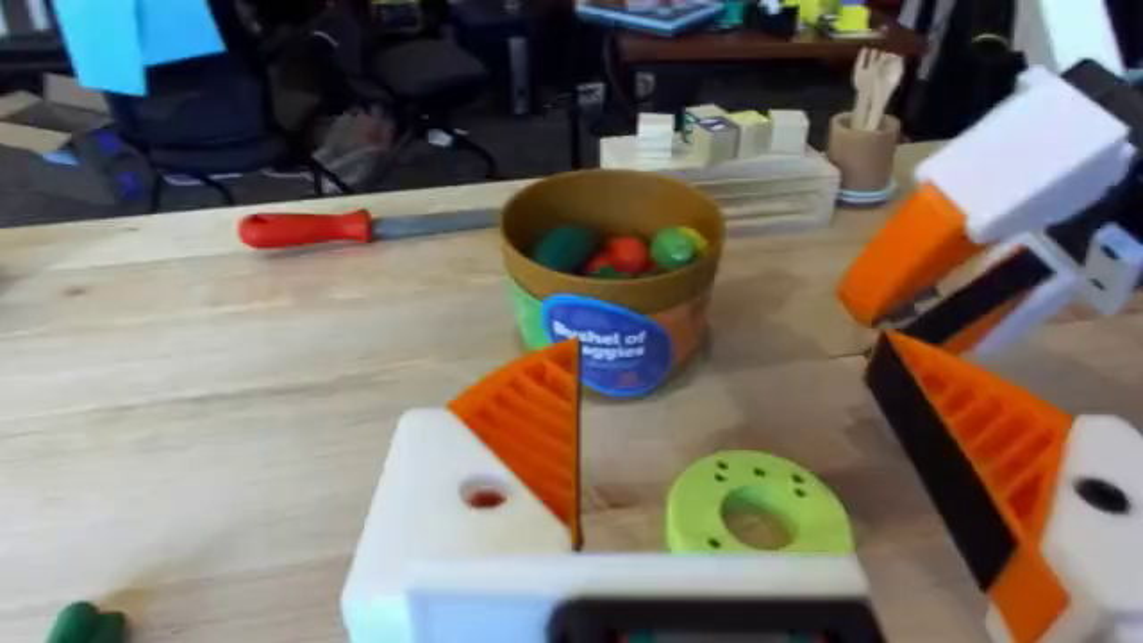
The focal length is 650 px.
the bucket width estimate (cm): 11.6
